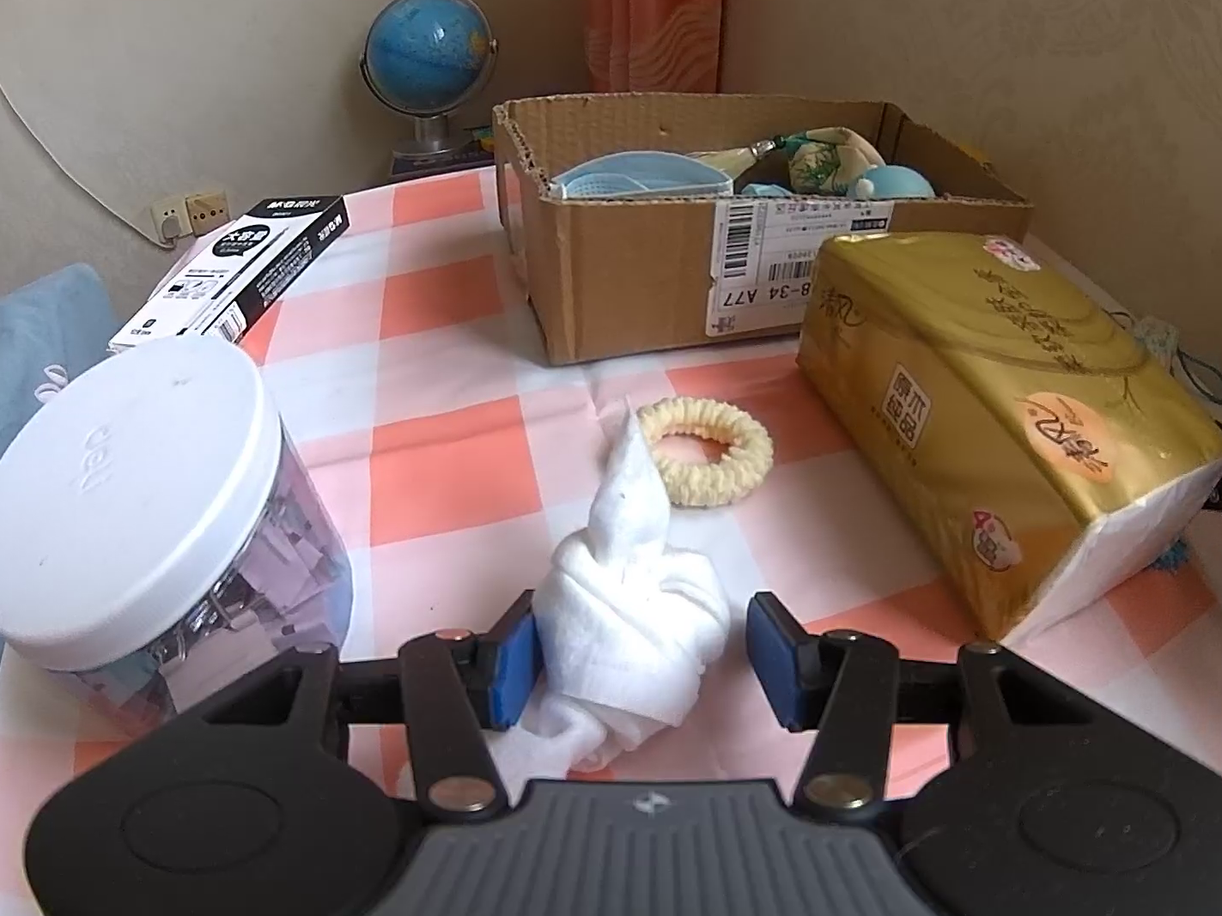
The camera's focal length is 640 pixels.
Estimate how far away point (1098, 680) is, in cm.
15.0
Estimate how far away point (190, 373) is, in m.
0.131
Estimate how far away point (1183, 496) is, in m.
0.138
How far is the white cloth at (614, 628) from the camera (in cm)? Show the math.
Actual size ≈ 3.9 cm
Edges: (537, 588), (701, 675)
Apparent size = √((701 - 537)² + (675 - 588)²) = 186 px
Depth = focal length · actual size / apparent size = 640 · 3.9 / 186 = 13.4 cm
